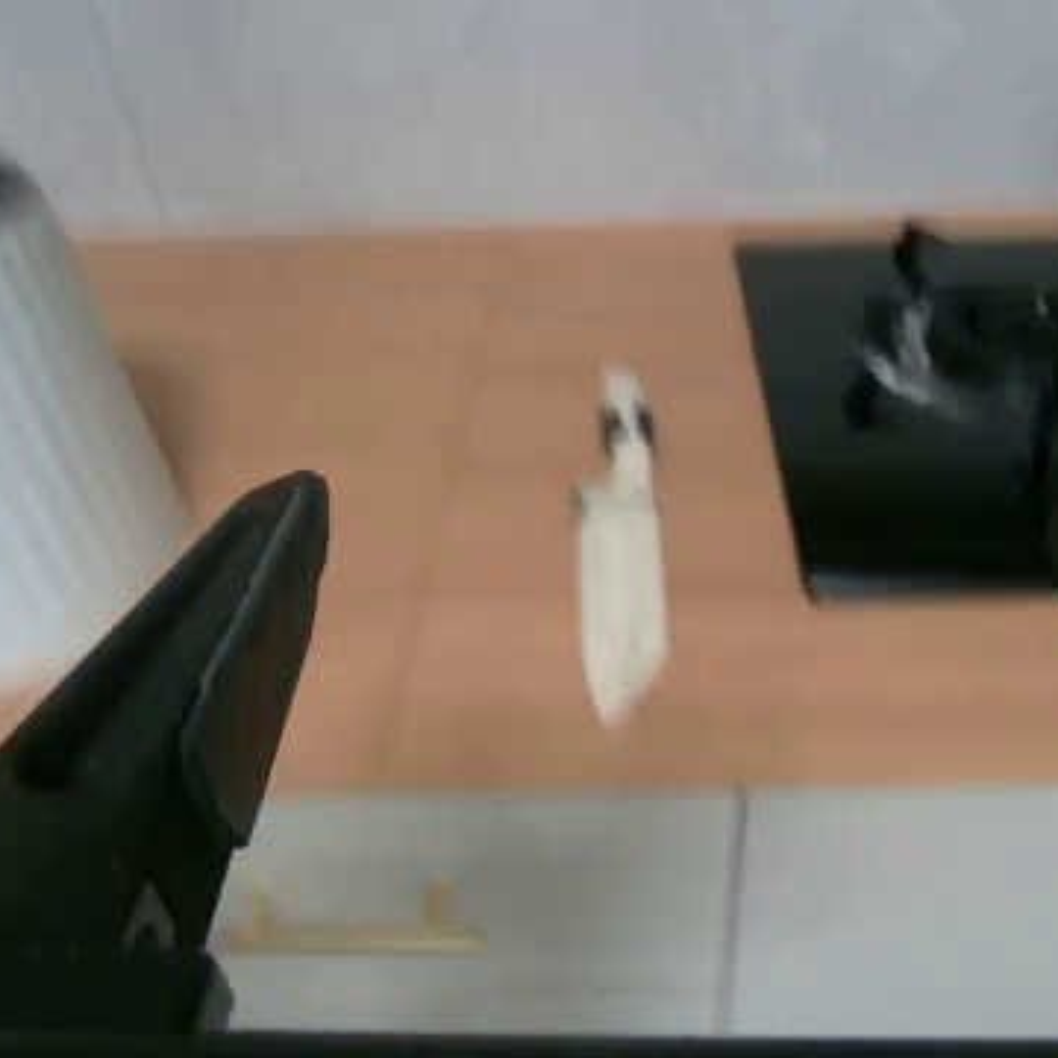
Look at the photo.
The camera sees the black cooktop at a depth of 21 inches.
